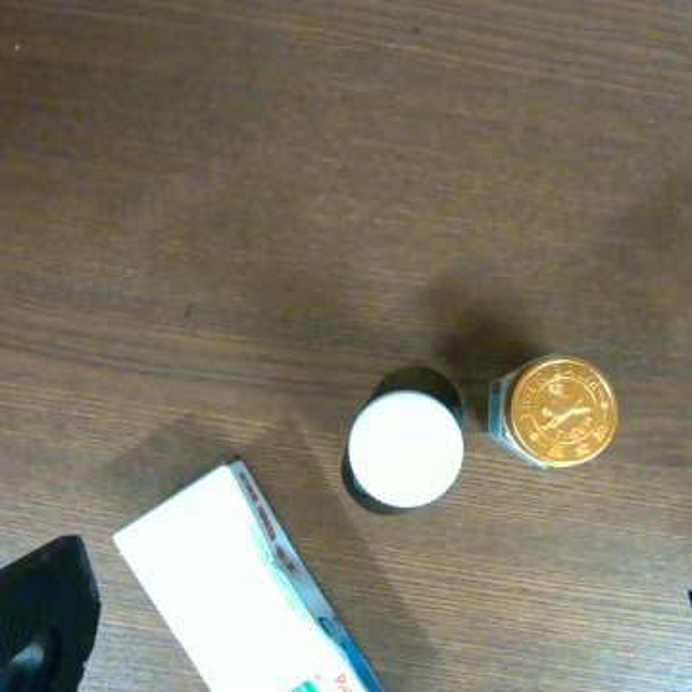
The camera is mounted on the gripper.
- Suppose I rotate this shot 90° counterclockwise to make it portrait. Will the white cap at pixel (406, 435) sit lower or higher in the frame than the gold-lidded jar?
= lower
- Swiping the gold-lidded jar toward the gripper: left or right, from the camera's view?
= left
